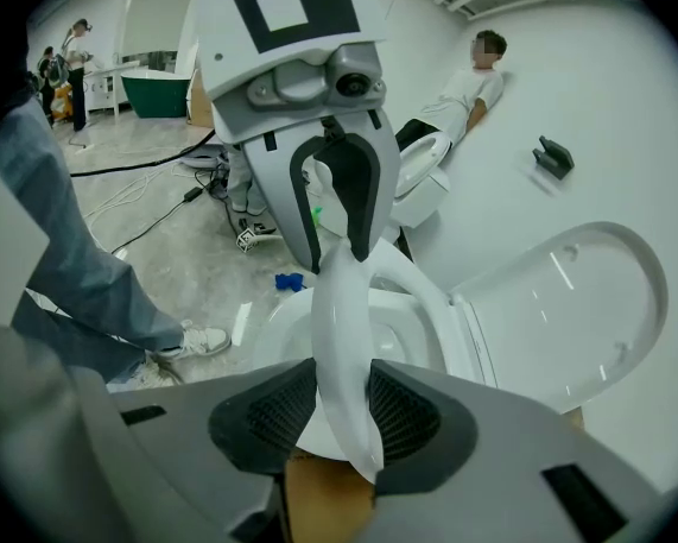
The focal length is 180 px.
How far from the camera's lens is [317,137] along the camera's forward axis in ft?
0.309

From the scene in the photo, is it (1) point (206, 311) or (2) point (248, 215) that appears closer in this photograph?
(1) point (206, 311)

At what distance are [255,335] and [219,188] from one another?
96.2 centimetres

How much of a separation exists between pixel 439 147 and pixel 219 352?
53.65 inches

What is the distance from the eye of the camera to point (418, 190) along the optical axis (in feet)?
2.836

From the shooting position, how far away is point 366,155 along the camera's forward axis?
4.30 inches

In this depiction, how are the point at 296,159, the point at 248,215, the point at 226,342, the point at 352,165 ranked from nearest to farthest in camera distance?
the point at 296,159
the point at 352,165
the point at 226,342
the point at 248,215

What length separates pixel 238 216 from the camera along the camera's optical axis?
0.939 meters

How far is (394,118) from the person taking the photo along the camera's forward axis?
1.898m

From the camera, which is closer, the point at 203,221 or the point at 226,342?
the point at 226,342

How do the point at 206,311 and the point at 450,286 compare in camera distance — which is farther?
the point at 450,286

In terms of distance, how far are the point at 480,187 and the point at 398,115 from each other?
6.059 ft

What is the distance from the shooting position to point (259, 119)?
7.8 centimetres

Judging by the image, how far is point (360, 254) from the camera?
14.1cm

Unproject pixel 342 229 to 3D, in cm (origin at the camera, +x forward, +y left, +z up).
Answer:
(114.9, -2.2, 27.1)

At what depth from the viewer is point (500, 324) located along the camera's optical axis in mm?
357

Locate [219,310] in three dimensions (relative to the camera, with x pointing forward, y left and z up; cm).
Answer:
(65.1, 49.0, -15.8)

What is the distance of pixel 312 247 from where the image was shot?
123 millimetres

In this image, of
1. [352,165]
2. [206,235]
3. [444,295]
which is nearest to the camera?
[352,165]

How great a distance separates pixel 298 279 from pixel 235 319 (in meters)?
0.332

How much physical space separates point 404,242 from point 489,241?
707 mm

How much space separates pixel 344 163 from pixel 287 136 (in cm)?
5.6

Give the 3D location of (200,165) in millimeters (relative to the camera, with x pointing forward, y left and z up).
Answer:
(983, 980, 744)
